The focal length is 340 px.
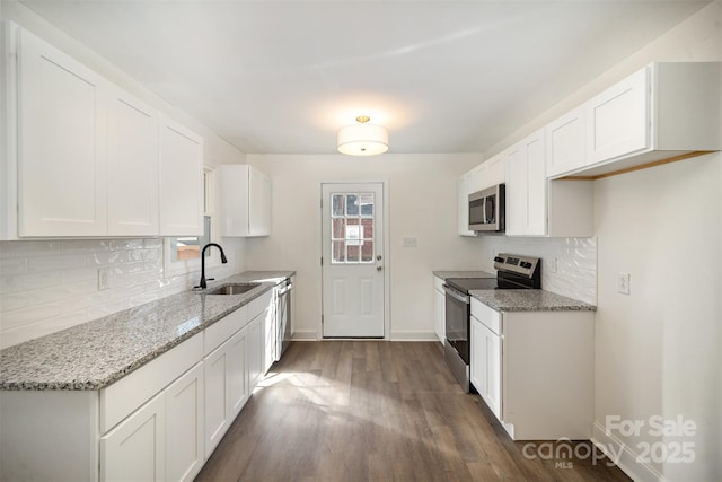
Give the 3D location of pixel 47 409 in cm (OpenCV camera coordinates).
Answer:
(-108, 58, 116)

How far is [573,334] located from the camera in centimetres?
223

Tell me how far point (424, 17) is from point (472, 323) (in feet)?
7.29

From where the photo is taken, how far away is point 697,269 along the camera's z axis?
5.12 ft

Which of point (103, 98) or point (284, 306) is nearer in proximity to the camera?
point (103, 98)

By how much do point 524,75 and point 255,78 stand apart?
173 cm

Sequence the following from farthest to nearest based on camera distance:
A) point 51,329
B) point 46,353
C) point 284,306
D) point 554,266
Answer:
1. point 284,306
2. point 554,266
3. point 51,329
4. point 46,353

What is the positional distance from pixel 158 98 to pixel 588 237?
3191 millimetres

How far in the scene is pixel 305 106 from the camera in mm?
2676

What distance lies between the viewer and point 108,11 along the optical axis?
61.5 inches

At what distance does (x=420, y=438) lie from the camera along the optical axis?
2.28 meters

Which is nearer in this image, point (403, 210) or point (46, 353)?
point (46, 353)

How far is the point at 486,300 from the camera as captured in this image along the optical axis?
2.48m

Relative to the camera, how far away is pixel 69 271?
68.8 inches

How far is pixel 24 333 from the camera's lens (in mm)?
1505

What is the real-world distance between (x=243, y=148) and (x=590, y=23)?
3.54m

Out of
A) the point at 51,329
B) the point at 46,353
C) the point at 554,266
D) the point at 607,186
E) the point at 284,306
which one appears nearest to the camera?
the point at 46,353

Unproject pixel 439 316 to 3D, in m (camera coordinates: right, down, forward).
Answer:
(0.94, 0.91, 4.07)

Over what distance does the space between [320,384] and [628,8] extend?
3.24 m

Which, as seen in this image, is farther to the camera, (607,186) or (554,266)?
(554,266)

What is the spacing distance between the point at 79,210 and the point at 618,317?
285 cm

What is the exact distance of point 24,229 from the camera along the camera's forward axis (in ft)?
3.92

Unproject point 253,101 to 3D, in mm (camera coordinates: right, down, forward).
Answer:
(-821, -1067, 2580)
